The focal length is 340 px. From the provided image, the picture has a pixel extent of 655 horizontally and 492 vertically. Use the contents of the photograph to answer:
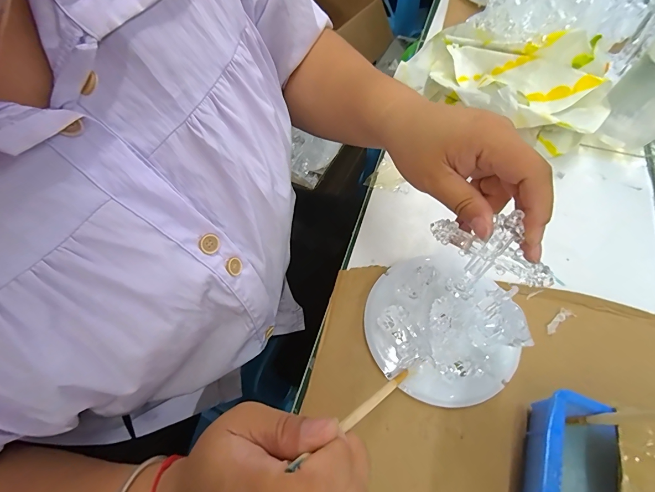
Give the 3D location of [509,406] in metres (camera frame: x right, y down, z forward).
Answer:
(0.145, 0.128, 0.269)

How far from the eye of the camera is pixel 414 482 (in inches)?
9.83

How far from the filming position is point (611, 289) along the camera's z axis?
0.31 metres

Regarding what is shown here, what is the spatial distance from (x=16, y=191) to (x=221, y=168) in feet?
0.33

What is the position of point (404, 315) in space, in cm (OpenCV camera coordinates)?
(6.5, 5.9, 28.5)

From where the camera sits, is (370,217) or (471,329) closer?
(471,329)

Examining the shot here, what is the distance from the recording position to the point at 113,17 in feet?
0.52

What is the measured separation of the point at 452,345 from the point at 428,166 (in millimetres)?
151

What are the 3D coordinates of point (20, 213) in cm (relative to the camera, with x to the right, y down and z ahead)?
(-14.2, -1.5, 15.5)

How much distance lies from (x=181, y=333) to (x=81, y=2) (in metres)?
0.18

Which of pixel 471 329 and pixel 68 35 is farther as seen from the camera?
pixel 471 329

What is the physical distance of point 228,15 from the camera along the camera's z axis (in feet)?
0.69

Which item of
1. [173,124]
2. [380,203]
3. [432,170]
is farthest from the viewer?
[380,203]

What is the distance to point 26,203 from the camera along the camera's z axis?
15.7 cm

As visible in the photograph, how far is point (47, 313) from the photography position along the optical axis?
163mm

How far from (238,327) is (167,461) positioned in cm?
9.7

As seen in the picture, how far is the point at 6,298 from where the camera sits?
15.2cm

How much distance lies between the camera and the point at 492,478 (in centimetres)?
24.6

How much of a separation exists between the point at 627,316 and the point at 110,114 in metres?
0.42

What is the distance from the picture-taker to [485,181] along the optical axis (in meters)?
0.24

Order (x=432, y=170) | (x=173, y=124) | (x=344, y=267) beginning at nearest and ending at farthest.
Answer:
(x=173, y=124), (x=432, y=170), (x=344, y=267)

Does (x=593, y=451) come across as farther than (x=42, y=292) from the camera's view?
Yes

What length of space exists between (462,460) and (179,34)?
0.34 metres
